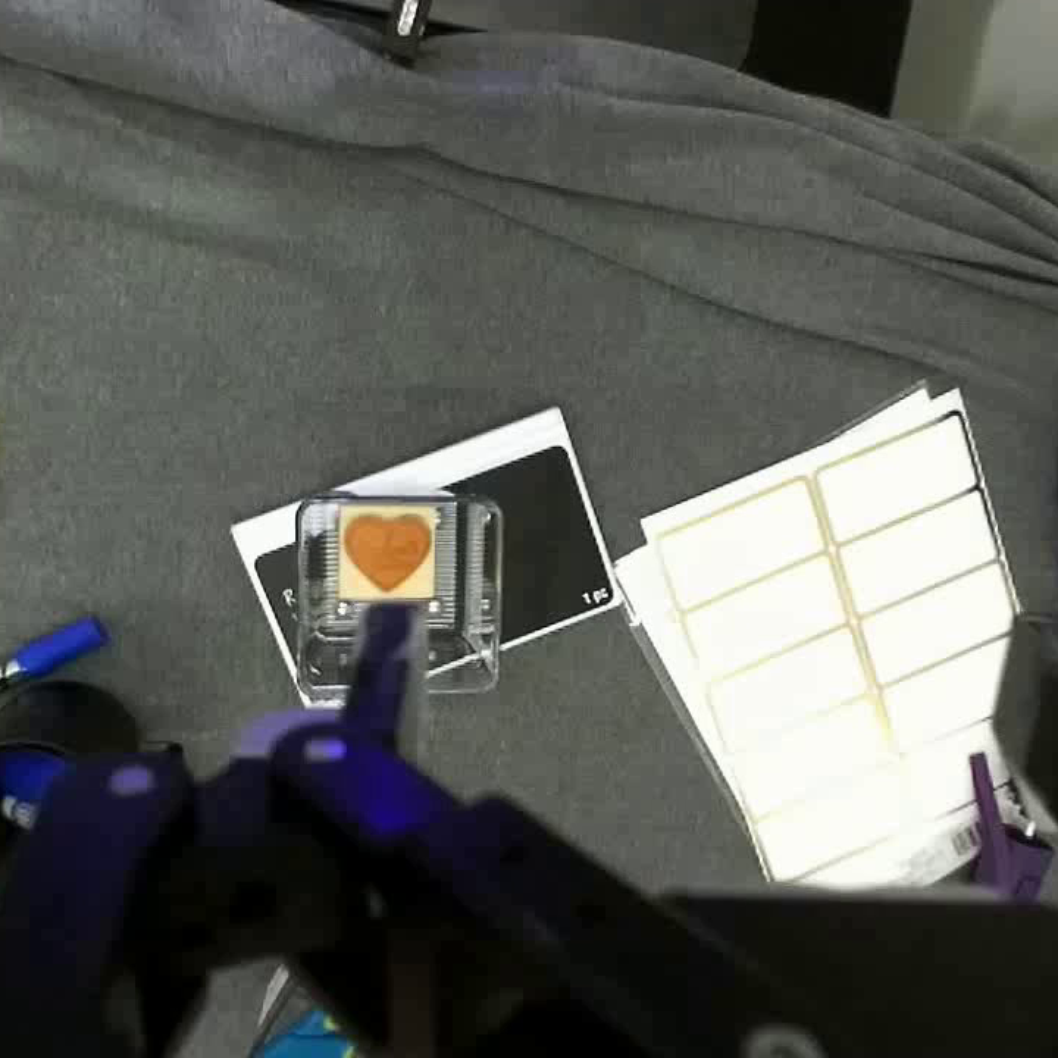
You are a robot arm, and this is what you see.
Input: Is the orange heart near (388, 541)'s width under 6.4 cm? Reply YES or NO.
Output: YES
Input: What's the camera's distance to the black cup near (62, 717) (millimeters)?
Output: 538 mm
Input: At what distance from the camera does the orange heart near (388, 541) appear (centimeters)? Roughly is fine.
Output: 56 cm
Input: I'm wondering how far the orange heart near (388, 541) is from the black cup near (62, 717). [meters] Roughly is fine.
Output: 0.18 m
